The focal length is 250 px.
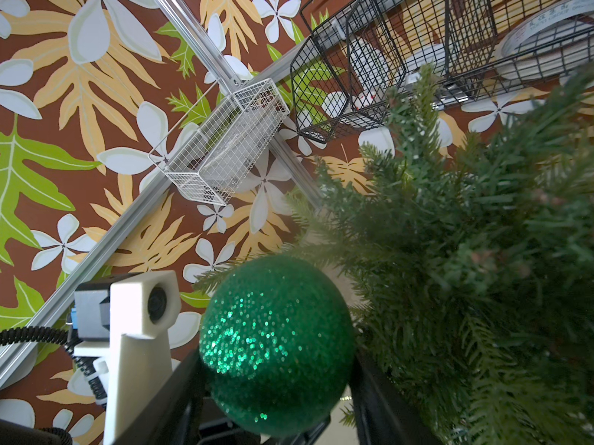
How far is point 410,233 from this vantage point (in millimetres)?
164

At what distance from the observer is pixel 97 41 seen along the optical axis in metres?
0.45

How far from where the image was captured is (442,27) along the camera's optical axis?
36.9cm

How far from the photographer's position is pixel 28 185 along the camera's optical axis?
38.7 centimetres

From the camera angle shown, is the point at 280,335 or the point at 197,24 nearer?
the point at 280,335

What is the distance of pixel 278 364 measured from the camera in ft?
0.25

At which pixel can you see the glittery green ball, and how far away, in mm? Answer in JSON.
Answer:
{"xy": [278, 342], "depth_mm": 77}

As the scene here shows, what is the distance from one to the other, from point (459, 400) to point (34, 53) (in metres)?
0.70

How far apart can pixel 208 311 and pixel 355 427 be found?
0.06m

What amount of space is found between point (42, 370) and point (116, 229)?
259 mm

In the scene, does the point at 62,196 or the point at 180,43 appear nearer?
the point at 62,196

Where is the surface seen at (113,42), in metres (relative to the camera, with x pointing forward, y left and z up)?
(0.465, 0.367, 0.335)

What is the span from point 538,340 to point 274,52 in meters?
0.57

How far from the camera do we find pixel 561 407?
0.400 ft

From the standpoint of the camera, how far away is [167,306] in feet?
0.48

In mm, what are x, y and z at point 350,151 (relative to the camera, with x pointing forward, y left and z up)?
(647, -132, 168)

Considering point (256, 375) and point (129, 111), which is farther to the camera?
point (129, 111)

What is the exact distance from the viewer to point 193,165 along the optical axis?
55.5 centimetres
